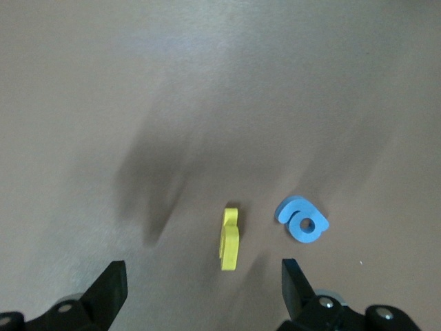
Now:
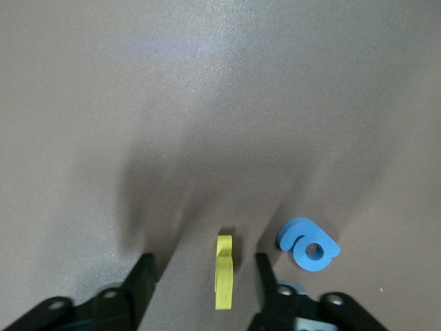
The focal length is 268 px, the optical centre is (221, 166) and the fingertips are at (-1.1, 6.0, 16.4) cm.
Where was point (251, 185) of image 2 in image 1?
[256, 165]
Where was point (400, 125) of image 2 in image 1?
[385, 121]
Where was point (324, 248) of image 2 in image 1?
[315, 223]
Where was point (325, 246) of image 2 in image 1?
[317, 221]
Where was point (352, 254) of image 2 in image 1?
[339, 229]
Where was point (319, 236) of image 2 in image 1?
[312, 212]
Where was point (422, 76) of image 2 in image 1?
[404, 80]
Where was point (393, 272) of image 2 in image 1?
[372, 248]
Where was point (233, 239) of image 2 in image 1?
[238, 212]
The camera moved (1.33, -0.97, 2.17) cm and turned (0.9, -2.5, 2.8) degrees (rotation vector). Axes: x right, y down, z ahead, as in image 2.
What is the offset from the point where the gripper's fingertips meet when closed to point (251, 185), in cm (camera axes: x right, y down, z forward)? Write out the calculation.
Match in image 1: (256, 165)
Lens distortion: small
Without the rotation = (256, 165) rotated by (-0.9, 2.5, -2.8) degrees = (268, 167)
Disparity in y = 167 - 185 = -18 px
Pixels from centre = 167 - 166 = 1 px
Depth = (focal length * move down - pixels from centre * move ahead) / disparity = (268 * (-0.97) - 1 * 2.17) / (-18) = (-259.96 - 2.17) / (-18) = -262.13 / (-18) = 14.6 cm
Right of the camera = (x - centre x) * depth / focal length = (251 - 221) * 14.6 / 268 = 1.6 cm
Down from the camera = (y - centre y) * depth / focal length = (185 - 166) * 14.6 / 268 = 1.0 cm
From the fingertips = (right, down, depth) - fingertips = (1.6, 1.0, 14.6) - (-1.1, 6.0, 16.4) = (2.7, -5.0, -1.8) cm
Is that point where the fingertips would close? no
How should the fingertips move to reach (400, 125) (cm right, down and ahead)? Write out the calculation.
Match in image 1: (385, 121)
Lens distortion: small
Without the rotation = (385, 121) rotated by (-0.9, 2.5, -2.8) degrees = (399, 116)
Disparity in y = 116 - 125 = -9 px, too small to triangulate
Estimated depth ≈ 14.9 cm
Right of the camera = (x - centre x) * depth / focal length = (400 - 221) * 14.9 / 268 = 10.0 cm
Down from the camera = (y - centre y) * depth / focal length = (125 - 166) * 14.9 / 268 = -2.3 cm
From the fingertips = (right, down, depth) - fingertips = (10.0, -2.3, 14.9) - (-1.1, 6.0, 16.4) = (11.1, -8.3, -1.5) cm
Is that point where the fingertips would close? no
